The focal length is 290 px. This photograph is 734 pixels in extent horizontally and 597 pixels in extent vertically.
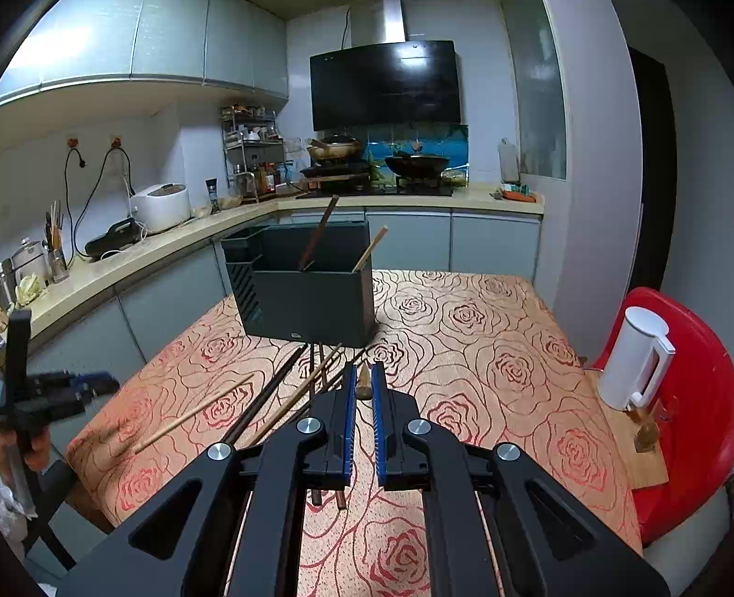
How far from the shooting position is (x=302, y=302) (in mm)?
381

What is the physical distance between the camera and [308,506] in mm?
190

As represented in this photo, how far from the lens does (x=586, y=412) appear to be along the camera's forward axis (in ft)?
0.781

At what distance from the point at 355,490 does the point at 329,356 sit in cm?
18.7

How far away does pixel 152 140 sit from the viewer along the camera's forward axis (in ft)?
3.393

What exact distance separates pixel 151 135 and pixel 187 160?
13.52 inches

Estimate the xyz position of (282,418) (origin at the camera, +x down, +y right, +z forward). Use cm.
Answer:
(13.0, -9.2, 28.1)

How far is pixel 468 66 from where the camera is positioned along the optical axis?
114.8cm

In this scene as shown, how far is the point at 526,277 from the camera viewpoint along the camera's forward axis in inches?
43.00

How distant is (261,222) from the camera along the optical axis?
3.923 ft

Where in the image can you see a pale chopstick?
(364, 385)

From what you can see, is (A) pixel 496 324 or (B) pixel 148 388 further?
(A) pixel 496 324

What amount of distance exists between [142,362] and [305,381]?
0.682m

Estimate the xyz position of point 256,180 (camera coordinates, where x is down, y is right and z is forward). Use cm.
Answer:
(-64.5, -60.0, 139.2)

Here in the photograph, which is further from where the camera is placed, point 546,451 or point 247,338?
point 247,338

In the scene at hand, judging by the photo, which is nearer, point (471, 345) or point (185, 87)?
point (471, 345)

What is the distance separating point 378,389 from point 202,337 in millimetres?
446

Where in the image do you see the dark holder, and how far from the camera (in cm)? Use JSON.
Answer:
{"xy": [311, 294], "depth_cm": 37.2}

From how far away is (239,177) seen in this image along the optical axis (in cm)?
137.7
